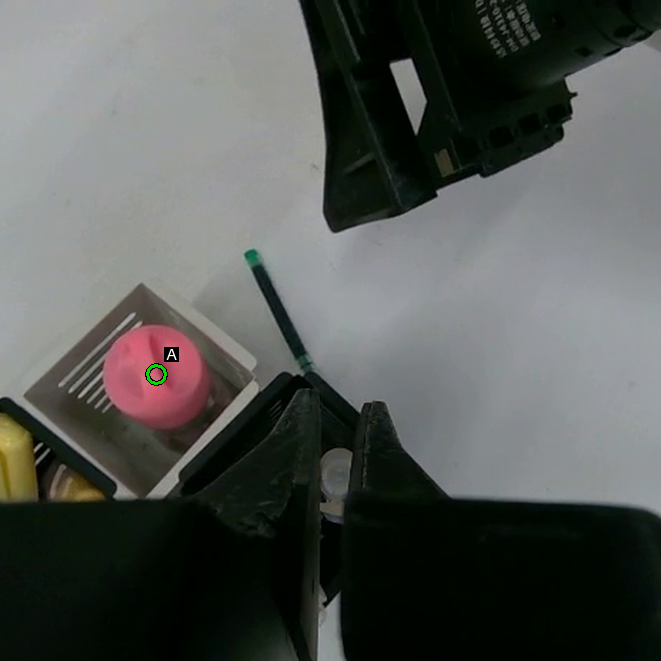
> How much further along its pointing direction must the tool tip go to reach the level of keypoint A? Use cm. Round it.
about 6 centimetres
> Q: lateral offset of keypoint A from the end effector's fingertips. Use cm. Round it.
left 8 centimetres
